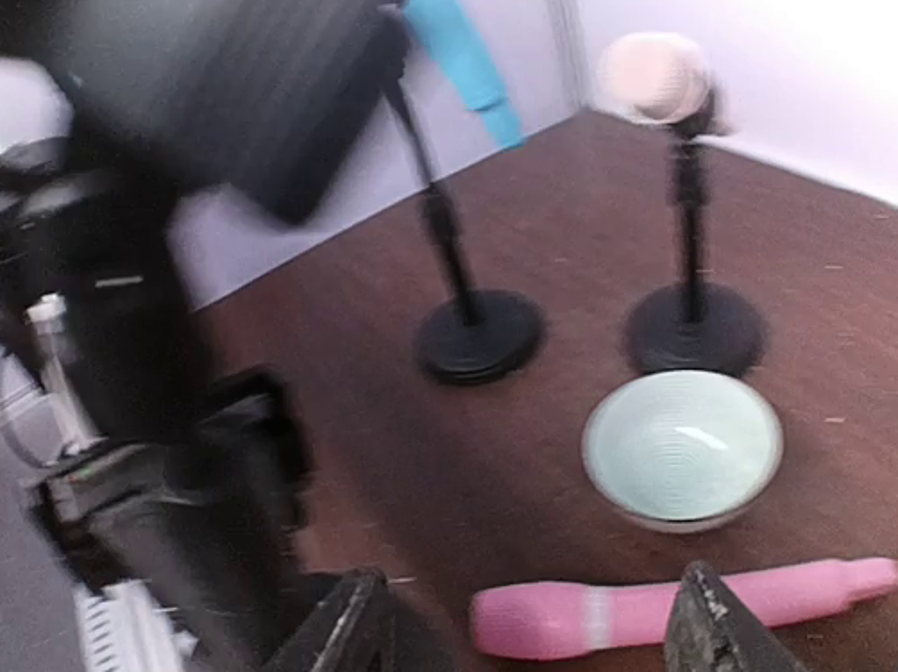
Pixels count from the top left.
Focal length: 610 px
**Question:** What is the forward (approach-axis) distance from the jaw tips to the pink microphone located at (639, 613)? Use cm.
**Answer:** 11.8 cm ahead.

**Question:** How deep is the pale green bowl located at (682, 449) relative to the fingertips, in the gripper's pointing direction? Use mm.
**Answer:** About 227 mm, forward only.

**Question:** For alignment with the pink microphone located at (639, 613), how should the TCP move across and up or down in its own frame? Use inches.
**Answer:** In the end effector's frame, pointing the fingers straight at the pink microphone located at (639, 613) calls for a shift of 2.4 in right and 7.2 in down.

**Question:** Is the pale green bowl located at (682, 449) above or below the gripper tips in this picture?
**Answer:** The pale green bowl located at (682, 449) appears above the gripper tips in the picture.

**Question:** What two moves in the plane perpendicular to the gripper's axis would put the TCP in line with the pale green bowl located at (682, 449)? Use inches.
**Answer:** The sideways and vertical offset from the gripper's axis to the pale green bowl located at (682, 449) is 4.0 in right and 6.4 in down.

